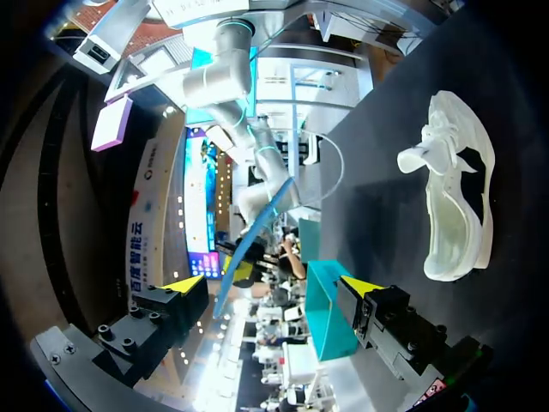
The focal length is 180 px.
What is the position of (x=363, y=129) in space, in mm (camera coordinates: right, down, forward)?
(308, -277, 521)

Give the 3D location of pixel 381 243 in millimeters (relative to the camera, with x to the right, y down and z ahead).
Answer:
(311, 95, 450)

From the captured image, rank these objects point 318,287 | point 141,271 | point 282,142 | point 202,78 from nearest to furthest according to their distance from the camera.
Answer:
1. point 202,78
2. point 318,287
3. point 282,142
4. point 141,271

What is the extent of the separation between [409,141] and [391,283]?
35.8 centimetres

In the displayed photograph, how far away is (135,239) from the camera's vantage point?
15.781 ft

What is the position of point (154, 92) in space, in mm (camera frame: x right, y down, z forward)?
(-2768, -2767, 2900)

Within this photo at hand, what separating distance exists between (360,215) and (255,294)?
20.863 feet

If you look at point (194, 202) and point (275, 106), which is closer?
point (275, 106)

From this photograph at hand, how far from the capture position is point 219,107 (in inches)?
17.57

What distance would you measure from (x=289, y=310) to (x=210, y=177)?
201.40 inches

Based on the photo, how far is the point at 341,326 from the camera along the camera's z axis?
0.465 m

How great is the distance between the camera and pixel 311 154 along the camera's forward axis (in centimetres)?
306.7

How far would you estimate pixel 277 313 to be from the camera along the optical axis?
423.1cm

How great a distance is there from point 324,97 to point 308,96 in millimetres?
533

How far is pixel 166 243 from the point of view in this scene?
5354 millimetres

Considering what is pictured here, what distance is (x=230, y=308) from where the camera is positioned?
19.930ft

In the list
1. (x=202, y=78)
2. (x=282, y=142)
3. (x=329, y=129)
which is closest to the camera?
(x=202, y=78)

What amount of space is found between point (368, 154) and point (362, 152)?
1.68 inches

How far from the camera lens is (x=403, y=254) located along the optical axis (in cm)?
34.5

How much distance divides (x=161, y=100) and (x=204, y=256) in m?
5.492

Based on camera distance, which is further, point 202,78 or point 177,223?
point 177,223

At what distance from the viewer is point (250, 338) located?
517.7 cm

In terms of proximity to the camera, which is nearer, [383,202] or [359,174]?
[383,202]
